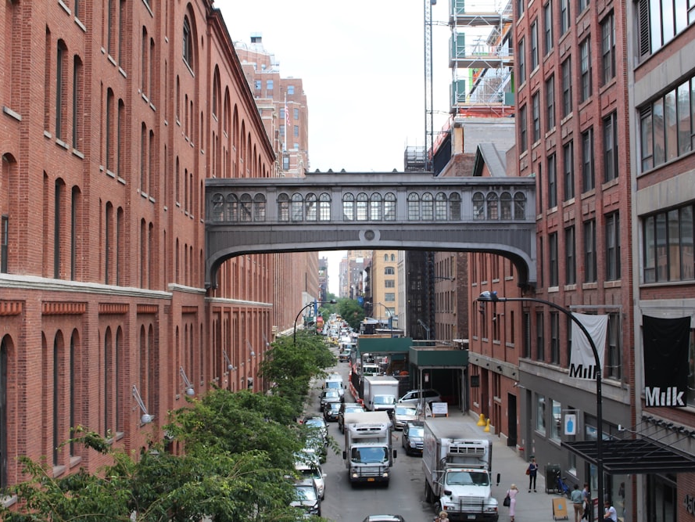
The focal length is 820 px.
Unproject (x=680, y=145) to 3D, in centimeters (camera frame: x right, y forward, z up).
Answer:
(942, 2316, 325)

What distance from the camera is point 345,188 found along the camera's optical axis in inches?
1540

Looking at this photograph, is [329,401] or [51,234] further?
[329,401]

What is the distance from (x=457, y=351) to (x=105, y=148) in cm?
4039

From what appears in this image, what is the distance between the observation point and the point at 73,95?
20248mm

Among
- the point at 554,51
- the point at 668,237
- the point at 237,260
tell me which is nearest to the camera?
the point at 668,237

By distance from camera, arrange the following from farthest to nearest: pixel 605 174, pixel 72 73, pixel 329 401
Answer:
pixel 329 401 > pixel 605 174 > pixel 72 73

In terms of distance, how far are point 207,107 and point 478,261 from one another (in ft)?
70.6

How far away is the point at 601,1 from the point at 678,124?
827 centimetres

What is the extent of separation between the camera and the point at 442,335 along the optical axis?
75.8 meters

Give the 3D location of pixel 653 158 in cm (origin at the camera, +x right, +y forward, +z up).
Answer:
(943, 2521, 315)

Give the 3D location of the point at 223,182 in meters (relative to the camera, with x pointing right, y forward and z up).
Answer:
(-5.95, 39.56, 3.77)

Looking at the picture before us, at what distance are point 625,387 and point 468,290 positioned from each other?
31.5m

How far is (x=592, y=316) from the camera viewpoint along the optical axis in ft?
87.5

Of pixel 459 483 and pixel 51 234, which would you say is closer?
pixel 51 234

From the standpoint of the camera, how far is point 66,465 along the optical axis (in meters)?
19.1

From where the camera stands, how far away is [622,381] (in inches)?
1069

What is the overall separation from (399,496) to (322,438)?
19.8ft

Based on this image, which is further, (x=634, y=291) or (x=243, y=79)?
(x=243, y=79)

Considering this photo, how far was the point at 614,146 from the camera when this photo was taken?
94.1 ft

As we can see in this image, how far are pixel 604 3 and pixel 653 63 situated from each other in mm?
5300

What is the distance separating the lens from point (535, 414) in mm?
39024

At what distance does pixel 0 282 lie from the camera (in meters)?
14.8
